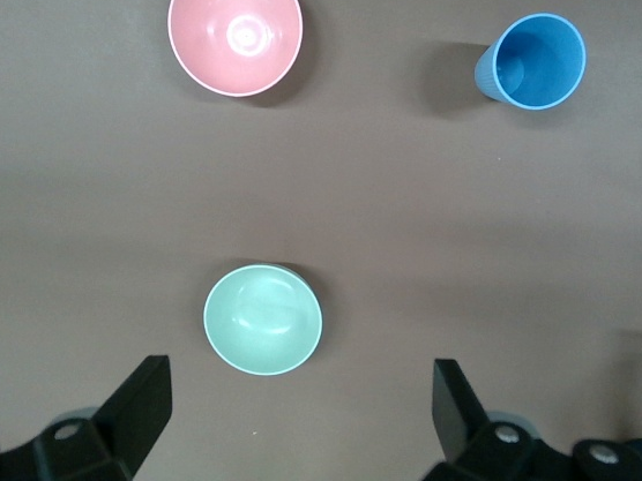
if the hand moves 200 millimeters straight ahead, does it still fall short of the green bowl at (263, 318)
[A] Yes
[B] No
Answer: A
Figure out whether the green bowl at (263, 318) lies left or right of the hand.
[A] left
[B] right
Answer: A
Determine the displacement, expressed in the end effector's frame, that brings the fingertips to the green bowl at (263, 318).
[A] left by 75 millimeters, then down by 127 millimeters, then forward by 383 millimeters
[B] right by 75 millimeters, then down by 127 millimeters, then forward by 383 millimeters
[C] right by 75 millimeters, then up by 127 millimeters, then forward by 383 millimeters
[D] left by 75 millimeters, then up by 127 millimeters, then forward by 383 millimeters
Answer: A
